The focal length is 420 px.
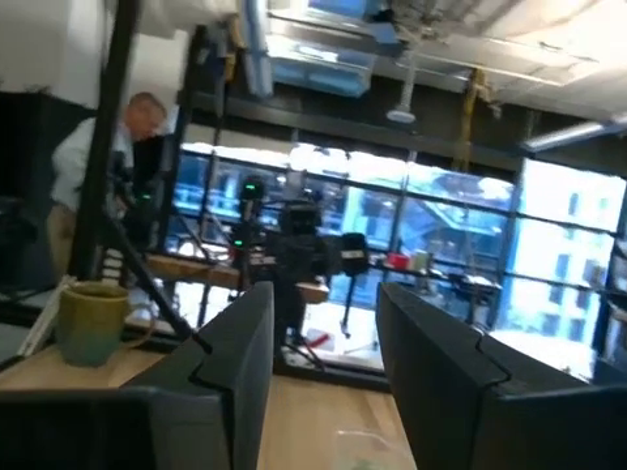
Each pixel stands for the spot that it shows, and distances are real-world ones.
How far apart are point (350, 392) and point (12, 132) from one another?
3547mm

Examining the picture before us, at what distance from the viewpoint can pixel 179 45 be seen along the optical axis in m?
3.50

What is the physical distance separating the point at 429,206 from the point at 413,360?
4.88m

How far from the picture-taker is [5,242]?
0.84m

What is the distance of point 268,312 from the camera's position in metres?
0.09

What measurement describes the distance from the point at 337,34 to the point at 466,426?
4174 mm

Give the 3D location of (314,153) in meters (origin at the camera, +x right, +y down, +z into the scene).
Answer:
(0.002, -0.906, 4.738)

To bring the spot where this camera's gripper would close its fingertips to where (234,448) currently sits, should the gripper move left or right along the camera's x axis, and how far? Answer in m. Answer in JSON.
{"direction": "left", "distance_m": 0.018}

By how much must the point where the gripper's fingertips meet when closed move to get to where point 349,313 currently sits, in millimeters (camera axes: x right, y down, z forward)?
(336, 743, 4028)

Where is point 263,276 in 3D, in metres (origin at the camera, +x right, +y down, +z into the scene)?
(-0.072, 0.058, 0.603)

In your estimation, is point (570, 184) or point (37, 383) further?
point (570, 184)

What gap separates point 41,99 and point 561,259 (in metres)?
5.23

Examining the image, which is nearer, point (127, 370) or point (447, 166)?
point (127, 370)

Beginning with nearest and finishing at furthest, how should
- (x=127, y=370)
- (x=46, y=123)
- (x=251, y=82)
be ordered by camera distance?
(x=127, y=370) → (x=46, y=123) → (x=251, y=82)

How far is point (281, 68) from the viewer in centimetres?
451.0

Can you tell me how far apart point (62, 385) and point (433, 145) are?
15.601 ft

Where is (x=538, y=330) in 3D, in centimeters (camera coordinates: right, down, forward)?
(245.6, 104.8, 474.3)

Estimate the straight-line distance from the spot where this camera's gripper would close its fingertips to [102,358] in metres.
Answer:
0.65

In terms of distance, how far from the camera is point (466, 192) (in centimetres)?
482.5

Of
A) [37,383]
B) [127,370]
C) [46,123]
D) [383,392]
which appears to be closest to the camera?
[37,383]

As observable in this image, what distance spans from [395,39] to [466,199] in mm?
2074

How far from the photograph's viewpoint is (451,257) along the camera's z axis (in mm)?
4777

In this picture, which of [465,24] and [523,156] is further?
[523,156]

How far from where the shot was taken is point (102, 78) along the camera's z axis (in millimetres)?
706

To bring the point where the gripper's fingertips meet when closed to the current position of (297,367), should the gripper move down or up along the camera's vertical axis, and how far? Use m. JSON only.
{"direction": "down", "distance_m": 0.220}

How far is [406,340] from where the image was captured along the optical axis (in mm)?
86

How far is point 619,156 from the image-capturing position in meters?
4.86
